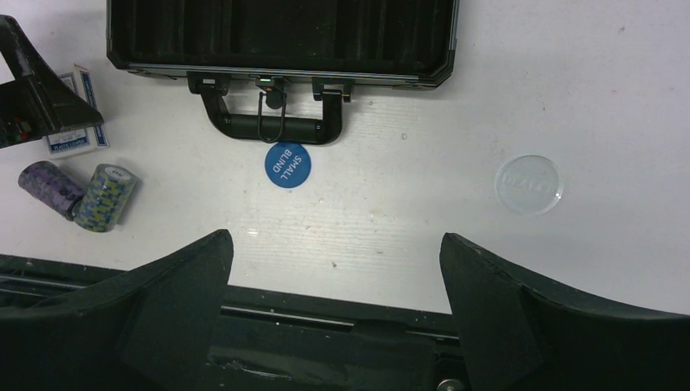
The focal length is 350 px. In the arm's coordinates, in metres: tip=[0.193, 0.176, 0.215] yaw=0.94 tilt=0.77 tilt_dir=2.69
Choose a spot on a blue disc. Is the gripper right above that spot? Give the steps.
Blue disc: at (288, 160)
Where the gripper would land: (374, 188)
Error right in the image ~ -0.089 m
Error up in the image ~ 0.028 m
Image right, in the arm's axes = (cos(yaw), sin(yaw)) = (cos(0.94), sin(0.94)) = (0.590, 0.808)
Image up, in the arm's axes = (-sin(yaw), cos(yaw)) = (-0.808, 0.590)
Move = error right * image right + error up * image up = -0.089 * (0.590, 0.808) + 0.028 * (-0.808, 0.590) = (-0.075, -0.055) m
Goal = tip + move = (0.193, 0.176) + (-0.075, -0.055) = (0.118, 0.121) m
Distance to move = sqrt((-0.075)**2 + (-0.055)**2) = 0.093 m
Lined up (within 0.02 m)? 0.093 >= 0.02, so no
